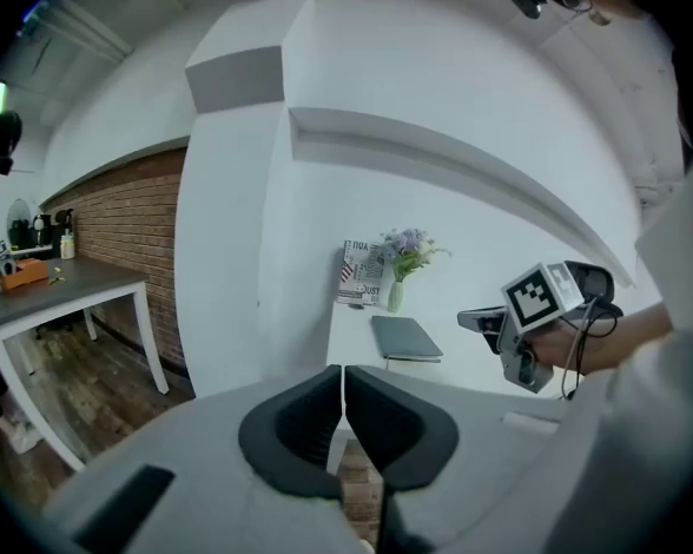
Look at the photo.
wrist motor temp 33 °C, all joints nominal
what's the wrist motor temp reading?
The wrist motor is at 33 °C.
Compute the depth of the notebook located at x=408, y=336 in camera coordinates.
approximately 46.7 centimetres
More than 45 centimetres between the camera and point x=295, y=173?
yes
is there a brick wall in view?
Yes, on the left
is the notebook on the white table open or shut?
Shut
Would point x=466, y=210 be more than 200 centimetres from the camera in this shot?
no
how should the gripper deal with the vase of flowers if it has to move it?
Grip the vase gently around its body and keep it upright so it doesn't tip or crush the flowers.
